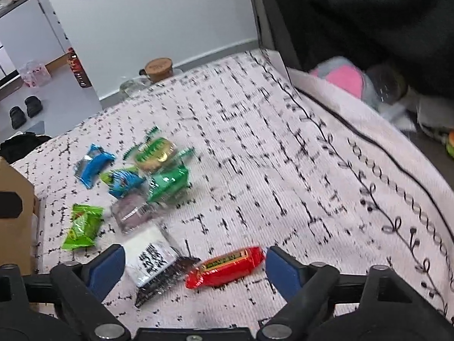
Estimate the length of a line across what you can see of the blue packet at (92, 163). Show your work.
Physical size: about 5.4 cm
Edge pixels: (80, 180), (104, 150)
Size in the image = sqrt((104 - 80)^2 + (180 - 150)^2) = 38 px
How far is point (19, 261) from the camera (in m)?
0.274
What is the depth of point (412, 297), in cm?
6.1
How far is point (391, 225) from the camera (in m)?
0.201
